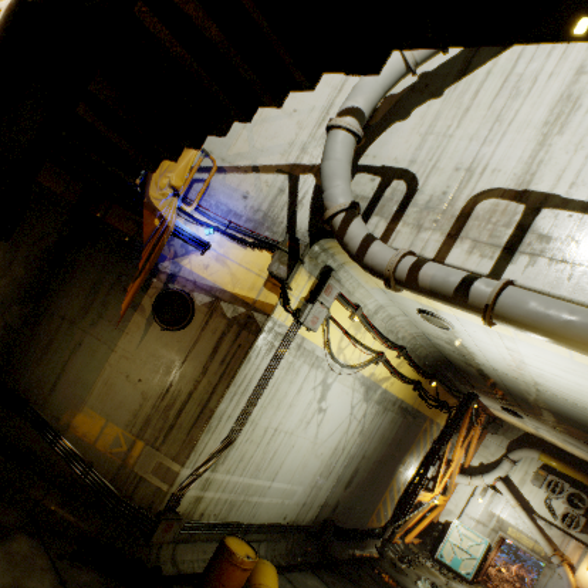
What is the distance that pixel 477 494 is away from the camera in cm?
2099

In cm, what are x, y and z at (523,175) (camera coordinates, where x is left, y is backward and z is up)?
(-326, -697, 167)

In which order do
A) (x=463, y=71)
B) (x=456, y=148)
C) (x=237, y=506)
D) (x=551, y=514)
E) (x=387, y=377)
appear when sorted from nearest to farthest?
(x=456, y=148) < (x=463, y=71) < (x=237, y=506) < (x=387, y=377) < (x=551, y=514)

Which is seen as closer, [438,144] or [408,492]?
[438,144]

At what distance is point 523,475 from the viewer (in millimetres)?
20809

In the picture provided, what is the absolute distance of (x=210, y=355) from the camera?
8.48 meters

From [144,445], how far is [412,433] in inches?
402

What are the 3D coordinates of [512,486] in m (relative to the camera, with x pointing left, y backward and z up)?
(-9.86, -20.84, -8.82)

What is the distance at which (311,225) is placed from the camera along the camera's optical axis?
879 centimetres

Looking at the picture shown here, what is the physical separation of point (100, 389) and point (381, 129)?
7.24m

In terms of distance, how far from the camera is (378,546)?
664 inches

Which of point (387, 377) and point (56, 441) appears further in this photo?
point (387, 377)

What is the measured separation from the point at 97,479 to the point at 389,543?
14.0 meters

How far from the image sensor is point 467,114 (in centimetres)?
793

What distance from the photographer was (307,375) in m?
10.0

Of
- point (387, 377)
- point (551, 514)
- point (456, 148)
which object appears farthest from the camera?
point (551, 514)

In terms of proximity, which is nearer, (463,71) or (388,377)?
(463,71)

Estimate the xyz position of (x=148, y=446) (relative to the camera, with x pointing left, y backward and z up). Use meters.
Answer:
(2.79, -8.26, -2.91)

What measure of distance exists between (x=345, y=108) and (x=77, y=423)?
24.6ft

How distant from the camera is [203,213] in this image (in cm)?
880

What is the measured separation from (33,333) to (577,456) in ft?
71.1

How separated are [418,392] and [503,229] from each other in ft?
29.3

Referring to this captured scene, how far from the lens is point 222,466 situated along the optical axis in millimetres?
8977
